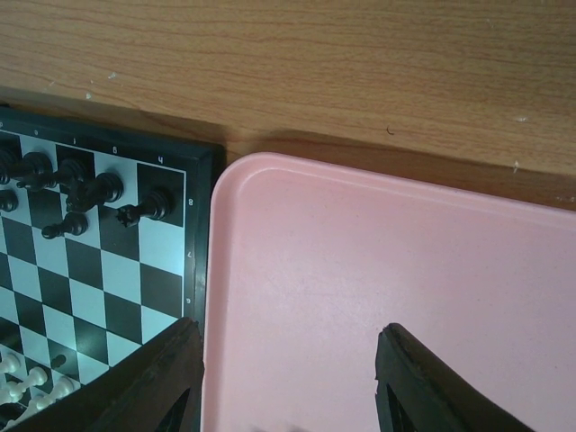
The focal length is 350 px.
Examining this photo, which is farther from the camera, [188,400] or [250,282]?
[250,282]

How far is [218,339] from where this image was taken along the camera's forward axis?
226 mm

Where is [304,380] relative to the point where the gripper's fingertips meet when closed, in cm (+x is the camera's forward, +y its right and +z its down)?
(12.1, 0.9, 6.8)

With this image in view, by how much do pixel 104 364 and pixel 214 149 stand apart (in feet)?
0.632

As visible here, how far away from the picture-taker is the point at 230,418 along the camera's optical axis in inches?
9.79

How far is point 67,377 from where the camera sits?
11.17 inches

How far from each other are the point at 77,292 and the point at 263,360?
0.141m

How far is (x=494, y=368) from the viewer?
17.2 cm

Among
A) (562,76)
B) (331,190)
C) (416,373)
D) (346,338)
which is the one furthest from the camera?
(346,338)

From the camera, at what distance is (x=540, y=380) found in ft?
0.544

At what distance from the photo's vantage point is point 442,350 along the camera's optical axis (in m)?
0.179

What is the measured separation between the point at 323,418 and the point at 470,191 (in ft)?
0.534

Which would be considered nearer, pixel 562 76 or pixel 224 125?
pixel 562 76

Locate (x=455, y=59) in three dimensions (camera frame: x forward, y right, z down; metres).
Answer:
(0.144, 0.069, -0.064)

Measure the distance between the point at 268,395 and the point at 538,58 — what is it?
0.756ft

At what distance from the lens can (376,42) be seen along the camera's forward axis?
15.2cm

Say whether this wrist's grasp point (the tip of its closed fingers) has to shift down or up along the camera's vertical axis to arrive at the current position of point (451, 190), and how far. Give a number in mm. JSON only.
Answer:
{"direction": "up", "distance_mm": 44}

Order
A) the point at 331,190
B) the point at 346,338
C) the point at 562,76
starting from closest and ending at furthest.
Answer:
1. the point at 562,76
2. the point at 331,190
3. the point at 346,338

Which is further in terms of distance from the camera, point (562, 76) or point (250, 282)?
point (250, 282)

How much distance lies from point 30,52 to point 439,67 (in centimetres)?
24.5

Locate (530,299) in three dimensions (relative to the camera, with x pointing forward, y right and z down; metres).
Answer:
(0.157, 0.109, 0.038)

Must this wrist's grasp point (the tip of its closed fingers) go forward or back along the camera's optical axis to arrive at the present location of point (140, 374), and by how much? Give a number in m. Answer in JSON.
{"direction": "back", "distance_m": 0.035}

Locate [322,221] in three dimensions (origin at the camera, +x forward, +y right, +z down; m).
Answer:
(0.182, 0.018, 0.003)

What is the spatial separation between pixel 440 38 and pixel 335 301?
0.135 metres

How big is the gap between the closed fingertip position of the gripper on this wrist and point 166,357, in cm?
3.7

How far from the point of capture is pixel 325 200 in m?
0.179

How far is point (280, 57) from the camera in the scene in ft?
0.553
